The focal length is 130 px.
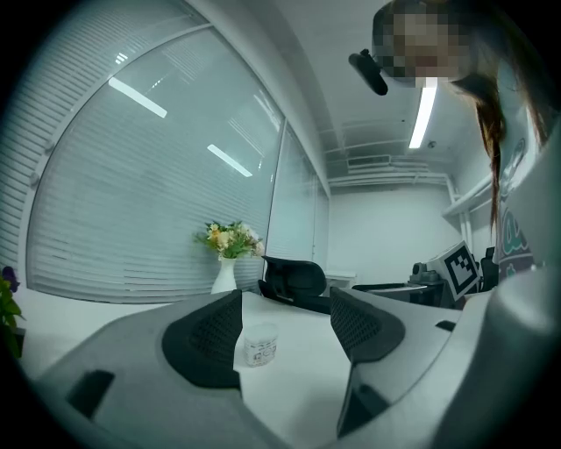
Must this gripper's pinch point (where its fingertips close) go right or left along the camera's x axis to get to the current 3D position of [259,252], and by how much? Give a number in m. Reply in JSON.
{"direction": "left", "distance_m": 0.115}

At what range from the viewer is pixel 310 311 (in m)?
0.514

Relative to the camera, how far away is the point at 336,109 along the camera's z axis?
1706 millimetres

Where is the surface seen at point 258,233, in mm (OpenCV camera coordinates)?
(-171, 45, 823)

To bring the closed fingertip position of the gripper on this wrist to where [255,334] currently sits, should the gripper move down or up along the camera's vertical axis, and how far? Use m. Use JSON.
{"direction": "down", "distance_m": 0.166}

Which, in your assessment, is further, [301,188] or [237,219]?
[301,188]

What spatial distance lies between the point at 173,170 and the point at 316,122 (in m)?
2.662

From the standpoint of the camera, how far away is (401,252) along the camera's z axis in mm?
2115

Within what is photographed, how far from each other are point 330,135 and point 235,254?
2.879 meters

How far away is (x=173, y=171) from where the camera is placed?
385mm

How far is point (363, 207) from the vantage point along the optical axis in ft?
8.811

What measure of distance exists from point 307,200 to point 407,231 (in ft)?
7.624

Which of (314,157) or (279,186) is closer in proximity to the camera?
(279,186)

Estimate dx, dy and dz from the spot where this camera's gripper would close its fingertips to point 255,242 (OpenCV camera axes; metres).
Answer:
(-0.129, 0.012, 0.418)

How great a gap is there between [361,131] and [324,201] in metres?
1.574

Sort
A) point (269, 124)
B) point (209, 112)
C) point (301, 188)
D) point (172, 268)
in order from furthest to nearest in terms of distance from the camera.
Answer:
1. point (301, 188)
2. point (269, 124)
3. point (209, 112)
4. point (172, 268)

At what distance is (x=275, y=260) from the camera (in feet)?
1.794

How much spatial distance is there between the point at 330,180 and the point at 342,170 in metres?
0.359

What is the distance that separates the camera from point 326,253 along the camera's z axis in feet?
8.629

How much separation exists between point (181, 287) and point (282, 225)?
81.1 centimetres

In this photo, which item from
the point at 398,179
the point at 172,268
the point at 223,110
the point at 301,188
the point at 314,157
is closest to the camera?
the point at 172,268

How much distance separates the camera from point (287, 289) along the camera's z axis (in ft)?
1.779

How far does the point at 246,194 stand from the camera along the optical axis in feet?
2.413

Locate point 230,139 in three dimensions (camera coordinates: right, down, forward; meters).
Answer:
(-0.296, -0.466, 0.606)

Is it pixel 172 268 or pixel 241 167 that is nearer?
pixel 172 268

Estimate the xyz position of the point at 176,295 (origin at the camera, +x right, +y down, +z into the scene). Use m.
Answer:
(-0.410, 0.263, 0.383)

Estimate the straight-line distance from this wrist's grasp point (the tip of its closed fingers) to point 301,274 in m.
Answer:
0.468
